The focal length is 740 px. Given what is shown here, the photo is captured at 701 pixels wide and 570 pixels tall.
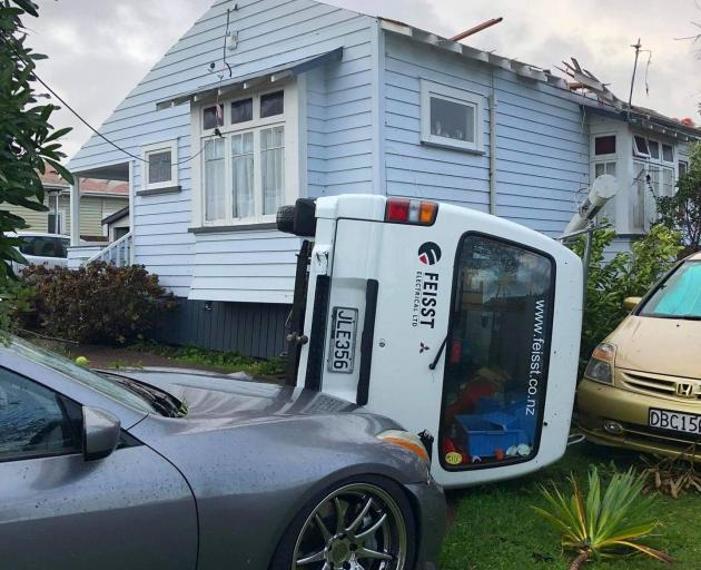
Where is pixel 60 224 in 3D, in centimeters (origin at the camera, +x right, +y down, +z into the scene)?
(-1219, -255, 3106)

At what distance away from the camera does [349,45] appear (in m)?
8.73

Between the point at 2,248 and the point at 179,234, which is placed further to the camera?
the point at 179,234

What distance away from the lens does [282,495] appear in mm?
2877

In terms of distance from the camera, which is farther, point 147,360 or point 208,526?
point 147,360

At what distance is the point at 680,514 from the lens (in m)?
4.57

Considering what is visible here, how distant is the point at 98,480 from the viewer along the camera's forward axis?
2572mm

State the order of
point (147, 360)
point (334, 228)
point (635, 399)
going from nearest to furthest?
point (334, 228) < point (635, 399) < point (147, 360)

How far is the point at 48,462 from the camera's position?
101 inches

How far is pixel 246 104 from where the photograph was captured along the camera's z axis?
937 centimetres

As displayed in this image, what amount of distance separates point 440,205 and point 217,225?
19.1 feet

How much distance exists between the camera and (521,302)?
15.3 ft

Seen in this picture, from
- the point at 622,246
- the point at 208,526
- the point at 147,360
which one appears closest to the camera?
the point at 208,526

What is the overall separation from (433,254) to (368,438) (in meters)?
1.38

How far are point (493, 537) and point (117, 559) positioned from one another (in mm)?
2313

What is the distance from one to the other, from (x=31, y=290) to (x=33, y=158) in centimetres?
54

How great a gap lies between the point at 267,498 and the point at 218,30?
895cm

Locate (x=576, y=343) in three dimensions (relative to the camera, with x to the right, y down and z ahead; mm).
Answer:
(1469, 379, 4789)

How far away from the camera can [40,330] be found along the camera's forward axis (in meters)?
11.4

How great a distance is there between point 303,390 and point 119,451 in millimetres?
1424

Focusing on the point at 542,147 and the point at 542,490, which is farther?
the point at 542,147

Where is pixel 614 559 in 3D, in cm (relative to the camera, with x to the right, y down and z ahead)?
(141, 146, 393)

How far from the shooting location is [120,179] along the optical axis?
14344mm
